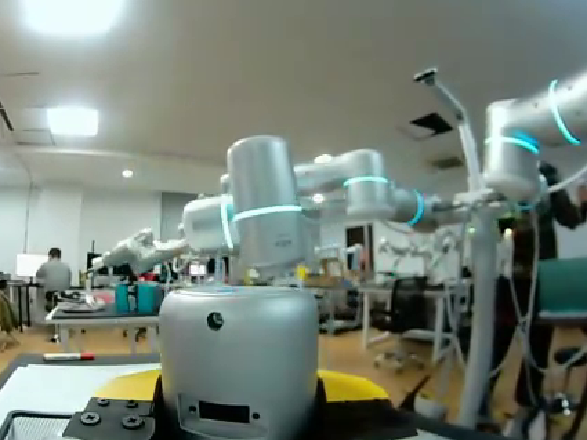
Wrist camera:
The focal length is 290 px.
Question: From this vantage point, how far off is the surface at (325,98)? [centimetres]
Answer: Roughly 276.9 centimetres.

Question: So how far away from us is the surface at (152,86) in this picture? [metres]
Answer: Looks like 2.284 metres.

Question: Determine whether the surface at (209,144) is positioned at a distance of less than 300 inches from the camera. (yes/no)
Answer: yes

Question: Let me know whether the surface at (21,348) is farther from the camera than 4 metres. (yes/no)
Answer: no

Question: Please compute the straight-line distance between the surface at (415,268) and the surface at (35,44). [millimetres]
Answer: Around 4831 millimetres.

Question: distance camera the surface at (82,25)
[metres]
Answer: Around 1.252 metres.

